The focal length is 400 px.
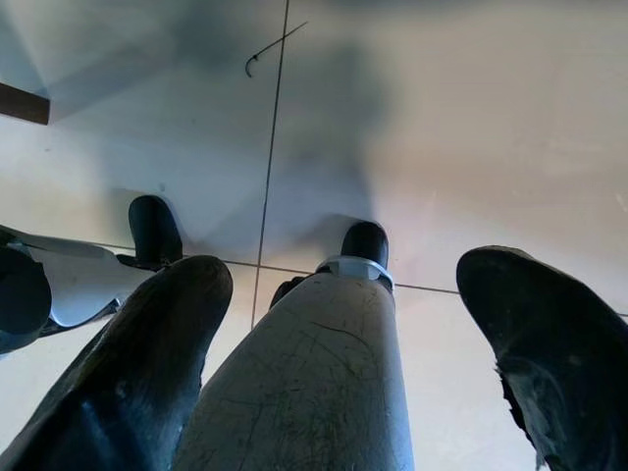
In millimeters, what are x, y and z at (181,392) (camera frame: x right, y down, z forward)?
(-25, 30, 74)

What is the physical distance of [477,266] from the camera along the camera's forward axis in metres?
0.09

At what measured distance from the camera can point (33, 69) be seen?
658 mm

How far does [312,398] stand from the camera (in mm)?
103

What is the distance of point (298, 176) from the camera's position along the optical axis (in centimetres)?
60.6

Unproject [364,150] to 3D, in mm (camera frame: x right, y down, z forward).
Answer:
(77, -122, 591)

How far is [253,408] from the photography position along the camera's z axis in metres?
0.10

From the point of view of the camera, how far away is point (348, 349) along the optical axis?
0.420 ft

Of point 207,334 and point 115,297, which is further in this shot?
point 115,297

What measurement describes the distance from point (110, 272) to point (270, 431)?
395mm

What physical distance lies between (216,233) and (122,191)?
0.17 meters

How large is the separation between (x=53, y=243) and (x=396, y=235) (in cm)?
44.2

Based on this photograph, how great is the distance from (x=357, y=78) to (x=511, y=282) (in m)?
0.56

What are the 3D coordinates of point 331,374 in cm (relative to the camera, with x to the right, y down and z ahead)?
(0.5, 4.1, 11.3)

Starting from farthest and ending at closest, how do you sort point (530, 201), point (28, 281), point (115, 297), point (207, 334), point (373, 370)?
1. point (530, 201)
2. point (115, 297)
3. point (28, 281)
4. point (373, 370)
5. point (207, 334)

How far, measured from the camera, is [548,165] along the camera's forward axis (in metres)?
0.57

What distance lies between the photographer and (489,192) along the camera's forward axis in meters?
0.58

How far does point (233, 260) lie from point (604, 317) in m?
0.60

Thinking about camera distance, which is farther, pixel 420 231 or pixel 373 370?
pixel 420 231

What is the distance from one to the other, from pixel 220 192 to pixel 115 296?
0.24m

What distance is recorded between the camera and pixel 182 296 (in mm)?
79

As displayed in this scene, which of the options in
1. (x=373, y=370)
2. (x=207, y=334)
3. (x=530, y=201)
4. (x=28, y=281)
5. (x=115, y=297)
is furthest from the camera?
(x=530, y=201)

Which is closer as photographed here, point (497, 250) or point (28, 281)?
point (497, 250)
